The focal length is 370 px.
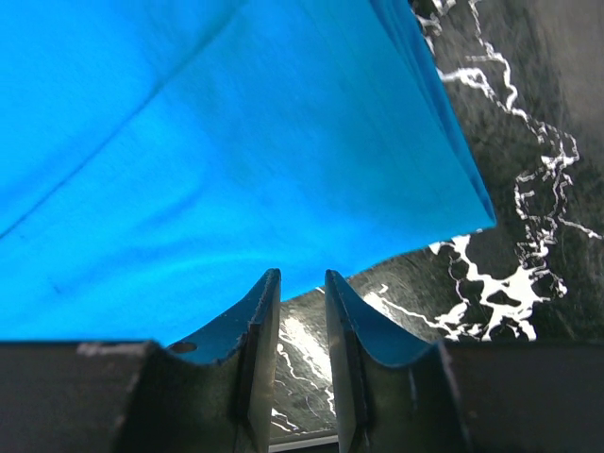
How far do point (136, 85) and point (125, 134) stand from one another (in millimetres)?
24

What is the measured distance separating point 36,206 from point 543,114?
0.814ft

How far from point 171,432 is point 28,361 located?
0.060 feet

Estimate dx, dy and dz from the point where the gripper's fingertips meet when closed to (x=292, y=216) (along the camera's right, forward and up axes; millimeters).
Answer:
(-5, 30, 26)

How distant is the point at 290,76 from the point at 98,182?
0.362ft

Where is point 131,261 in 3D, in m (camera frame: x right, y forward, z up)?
(-0.100, 0.211, -0.018)

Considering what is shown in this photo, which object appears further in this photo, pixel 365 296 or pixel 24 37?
pixel 365 296

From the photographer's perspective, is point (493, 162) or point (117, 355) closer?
point (117, 355)

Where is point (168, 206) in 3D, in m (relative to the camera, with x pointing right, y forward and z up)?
(-0.069, 0.185, 0.012)

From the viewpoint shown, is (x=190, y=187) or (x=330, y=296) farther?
(x=190, y=187)

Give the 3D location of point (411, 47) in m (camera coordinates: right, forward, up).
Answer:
(0.038, 0.132, 0.066)

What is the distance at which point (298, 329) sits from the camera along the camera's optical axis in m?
0.231

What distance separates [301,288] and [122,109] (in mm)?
124

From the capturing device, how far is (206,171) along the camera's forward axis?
17.3 cm

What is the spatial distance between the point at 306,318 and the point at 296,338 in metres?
0.020

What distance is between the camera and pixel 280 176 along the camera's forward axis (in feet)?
0.553

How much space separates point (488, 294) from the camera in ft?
0.635

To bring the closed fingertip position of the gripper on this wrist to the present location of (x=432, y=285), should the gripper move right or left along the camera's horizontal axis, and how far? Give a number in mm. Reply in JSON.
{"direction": "right", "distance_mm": 69}

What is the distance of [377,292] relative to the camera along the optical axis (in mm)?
204

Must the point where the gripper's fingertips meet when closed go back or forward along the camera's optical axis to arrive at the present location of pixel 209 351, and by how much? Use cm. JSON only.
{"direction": "back", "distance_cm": 7.8}

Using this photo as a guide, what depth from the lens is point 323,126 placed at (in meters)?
0.154

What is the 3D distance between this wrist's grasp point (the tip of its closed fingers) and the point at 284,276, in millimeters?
53

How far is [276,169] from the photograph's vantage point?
167 millimetres

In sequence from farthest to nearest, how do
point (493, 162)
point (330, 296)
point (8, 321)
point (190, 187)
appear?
point (8, 321) > point (190, 187) > point (493, 162) > point (330, 296)

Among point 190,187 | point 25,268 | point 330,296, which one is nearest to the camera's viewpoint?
point 330,296

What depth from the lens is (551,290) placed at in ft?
0.610

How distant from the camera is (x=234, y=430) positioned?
2.58 inches
